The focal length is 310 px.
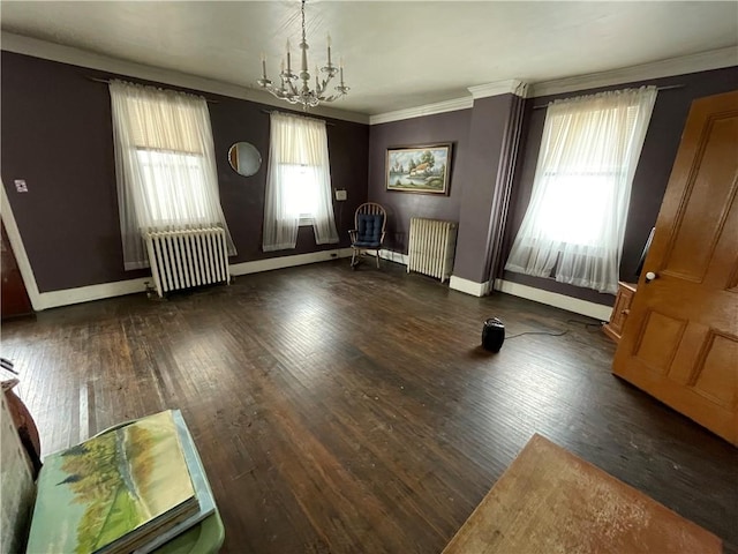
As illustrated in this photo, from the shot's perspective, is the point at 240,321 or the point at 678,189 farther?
the point at 240,321

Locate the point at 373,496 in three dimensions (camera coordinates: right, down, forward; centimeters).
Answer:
(2, 106, 148)

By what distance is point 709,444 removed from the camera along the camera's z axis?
1.83 m

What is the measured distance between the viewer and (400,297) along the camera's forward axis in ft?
13.1

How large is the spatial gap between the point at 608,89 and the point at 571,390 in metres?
2.97

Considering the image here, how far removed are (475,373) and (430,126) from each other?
3757mm

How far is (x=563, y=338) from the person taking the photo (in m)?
3.02

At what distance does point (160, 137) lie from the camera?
11.5 ft

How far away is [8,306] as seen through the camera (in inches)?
119

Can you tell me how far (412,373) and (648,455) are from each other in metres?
1.45

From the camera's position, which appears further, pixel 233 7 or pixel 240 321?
pixel 240 321

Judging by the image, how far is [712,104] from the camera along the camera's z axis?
5.92ft

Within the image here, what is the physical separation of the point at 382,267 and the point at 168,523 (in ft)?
15.4

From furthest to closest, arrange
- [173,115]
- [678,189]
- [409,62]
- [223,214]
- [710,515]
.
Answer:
1. [223,214]
2. [173,115]
3. [409,62]
4. [678,189]
5. [710,515]

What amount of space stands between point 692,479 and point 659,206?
7.94 ft

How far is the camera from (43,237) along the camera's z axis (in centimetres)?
315

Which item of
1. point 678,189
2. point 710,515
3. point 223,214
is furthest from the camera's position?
point 223,214

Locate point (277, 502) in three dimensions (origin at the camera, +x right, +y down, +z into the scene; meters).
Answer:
(-0.43, 1.07, 1.45)

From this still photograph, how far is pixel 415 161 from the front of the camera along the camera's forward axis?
4.89 metres

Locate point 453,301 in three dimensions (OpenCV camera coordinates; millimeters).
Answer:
(1073, 314, 3873)

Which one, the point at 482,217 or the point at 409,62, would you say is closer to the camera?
the point at 409,62

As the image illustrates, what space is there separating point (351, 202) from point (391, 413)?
438 centimetres

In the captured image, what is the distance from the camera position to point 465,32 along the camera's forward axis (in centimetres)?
231
